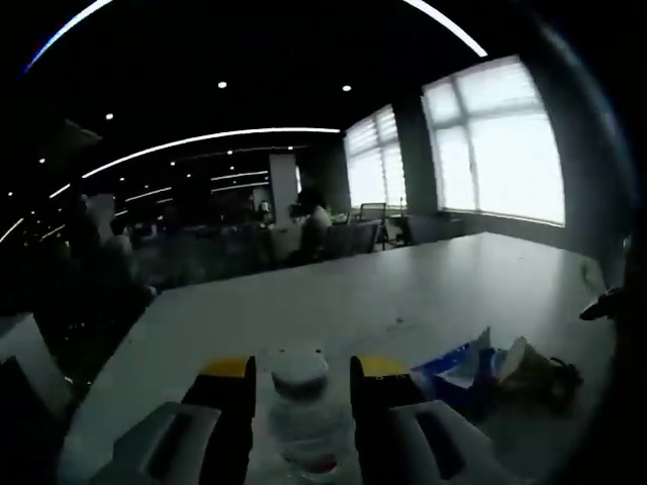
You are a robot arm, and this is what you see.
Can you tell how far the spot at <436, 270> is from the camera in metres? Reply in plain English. By my estimate, the spot at <436, 270> is 0.629 m from the camera.
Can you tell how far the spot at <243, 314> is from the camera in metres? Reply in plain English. By my estimate, the spot at <243, 314> is 0.527 m from the camera.
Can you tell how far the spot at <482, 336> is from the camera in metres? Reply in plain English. By my estimate, the spot at <482, 336> is 0.204 m from the camera.
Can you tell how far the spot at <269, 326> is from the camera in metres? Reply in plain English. By my estimate, the spot at <269, 326> is 0.462 m from the camera.
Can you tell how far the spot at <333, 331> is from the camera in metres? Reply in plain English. By my estimate, the spot at <333, 331> is 0.417 m from the camera.
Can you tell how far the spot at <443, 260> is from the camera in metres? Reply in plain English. By my estimate, the spot at <443, 260> is 0.703 m from the camera.
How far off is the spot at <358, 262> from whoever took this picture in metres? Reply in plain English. Seen from the camera, the spot at <358, 262> lies at a depth of 0.831 m.
